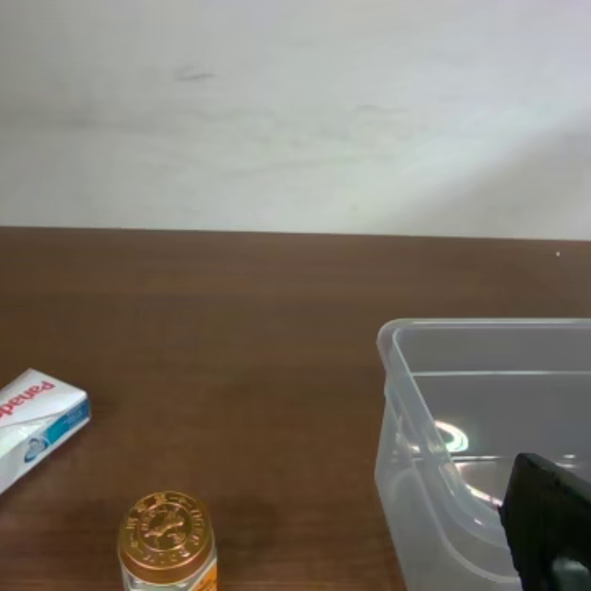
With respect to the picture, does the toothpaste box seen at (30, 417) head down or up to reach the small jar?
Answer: down
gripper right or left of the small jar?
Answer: right
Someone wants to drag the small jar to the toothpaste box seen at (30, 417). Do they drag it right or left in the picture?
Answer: left
